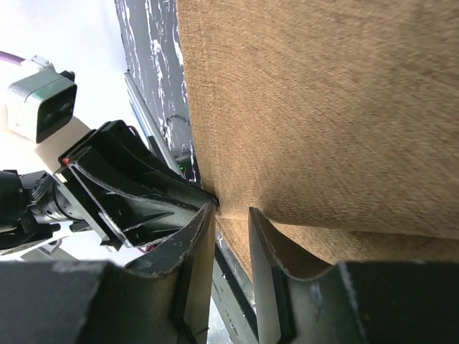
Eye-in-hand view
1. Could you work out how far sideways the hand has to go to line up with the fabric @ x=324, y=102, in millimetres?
right by 34mm
